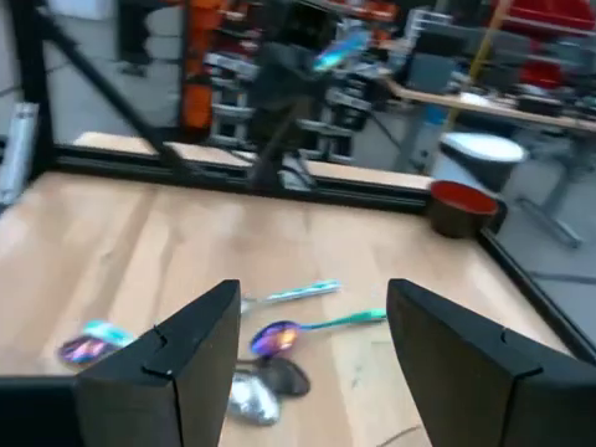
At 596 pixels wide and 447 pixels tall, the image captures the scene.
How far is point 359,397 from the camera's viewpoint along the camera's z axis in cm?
38.6

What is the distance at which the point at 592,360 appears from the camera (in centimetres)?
47.7

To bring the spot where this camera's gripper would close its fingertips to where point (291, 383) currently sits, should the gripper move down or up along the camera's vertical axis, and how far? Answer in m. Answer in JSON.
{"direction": "down", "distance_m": 0.133}

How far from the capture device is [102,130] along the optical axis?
2640 mm

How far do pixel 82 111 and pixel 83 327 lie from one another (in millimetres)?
3035

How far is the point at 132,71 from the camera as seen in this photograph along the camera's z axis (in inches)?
141.52

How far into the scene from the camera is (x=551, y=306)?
553 mm

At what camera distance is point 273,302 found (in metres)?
0.474

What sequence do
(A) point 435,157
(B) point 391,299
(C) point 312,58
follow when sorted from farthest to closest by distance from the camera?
(A) point 435,157
(C) point 312,58
(B) point 391,299

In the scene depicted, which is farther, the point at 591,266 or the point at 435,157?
the point at 591,266

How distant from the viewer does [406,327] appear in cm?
9.4

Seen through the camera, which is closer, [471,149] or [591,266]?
[471,149]

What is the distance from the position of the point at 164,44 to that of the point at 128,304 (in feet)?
7.705

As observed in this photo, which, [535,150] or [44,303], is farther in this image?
[535,150]

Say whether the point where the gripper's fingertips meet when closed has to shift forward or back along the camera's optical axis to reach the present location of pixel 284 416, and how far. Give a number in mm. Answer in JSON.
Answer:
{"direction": "forward", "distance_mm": 243}

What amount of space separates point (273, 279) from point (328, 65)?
26.0 cm

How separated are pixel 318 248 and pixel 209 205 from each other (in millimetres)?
187

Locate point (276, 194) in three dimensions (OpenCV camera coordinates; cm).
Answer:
(-3.9, -5.0, 69.3)

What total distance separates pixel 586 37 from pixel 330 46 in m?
4.822

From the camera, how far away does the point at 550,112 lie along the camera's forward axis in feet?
7.668

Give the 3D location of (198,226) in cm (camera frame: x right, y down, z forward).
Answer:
(-14.6, 0.5, 57.6)

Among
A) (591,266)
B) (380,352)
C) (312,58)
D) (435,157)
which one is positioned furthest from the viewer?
(591,266)

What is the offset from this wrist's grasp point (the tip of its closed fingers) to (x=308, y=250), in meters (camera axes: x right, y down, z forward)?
(0.010, 0.020, 0.471)

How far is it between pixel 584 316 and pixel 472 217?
193.7cm

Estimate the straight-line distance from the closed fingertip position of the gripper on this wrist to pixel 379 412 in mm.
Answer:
318

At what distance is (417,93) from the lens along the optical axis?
7.045 ft

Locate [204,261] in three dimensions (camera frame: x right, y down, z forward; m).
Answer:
(-0.121, 0.049, 0.510)
